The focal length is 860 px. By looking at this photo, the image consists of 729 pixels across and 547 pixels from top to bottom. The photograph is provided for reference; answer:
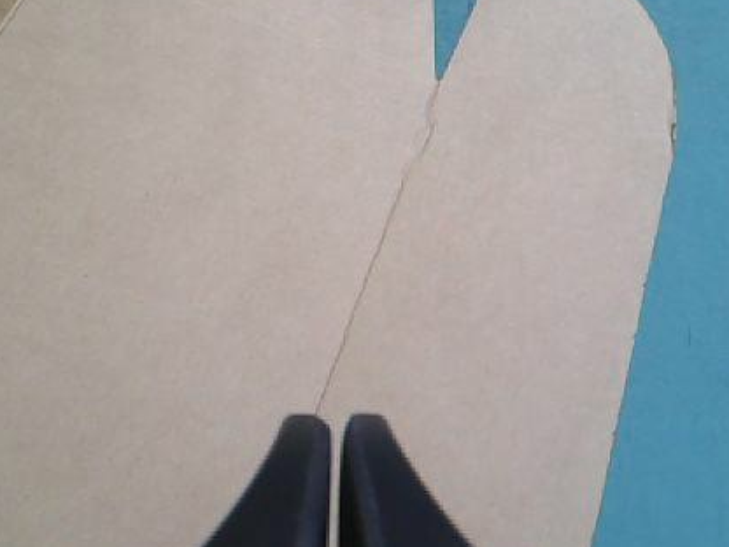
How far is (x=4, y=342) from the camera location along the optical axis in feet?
1.017

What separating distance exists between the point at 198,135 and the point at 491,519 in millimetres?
187

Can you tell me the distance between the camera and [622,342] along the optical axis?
1.047 feet

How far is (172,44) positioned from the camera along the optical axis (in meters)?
0.374

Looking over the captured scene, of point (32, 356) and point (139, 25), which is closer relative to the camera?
point (32, 356)

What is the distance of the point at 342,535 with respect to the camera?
0.106 meters

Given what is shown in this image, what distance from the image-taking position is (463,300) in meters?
0.325

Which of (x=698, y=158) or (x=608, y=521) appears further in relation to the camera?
(x=698, y=158)

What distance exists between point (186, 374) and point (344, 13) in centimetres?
18.1

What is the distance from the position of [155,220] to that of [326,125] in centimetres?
8.1

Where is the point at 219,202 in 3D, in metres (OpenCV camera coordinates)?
(-0.057, -0.028, 0.340)

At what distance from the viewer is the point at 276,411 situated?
302 mm

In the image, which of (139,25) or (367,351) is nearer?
(367,351)

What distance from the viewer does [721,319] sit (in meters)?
0.325

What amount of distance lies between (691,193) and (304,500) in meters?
0.294

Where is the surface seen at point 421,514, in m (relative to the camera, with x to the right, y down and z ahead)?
(0.006, 0.025, 0.093)

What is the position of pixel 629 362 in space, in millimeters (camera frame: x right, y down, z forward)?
(94, 31, 316)

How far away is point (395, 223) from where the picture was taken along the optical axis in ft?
1.112

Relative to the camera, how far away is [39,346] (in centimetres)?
31.0

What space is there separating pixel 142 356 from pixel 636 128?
21.9 cm

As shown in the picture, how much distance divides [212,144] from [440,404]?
0.141 m
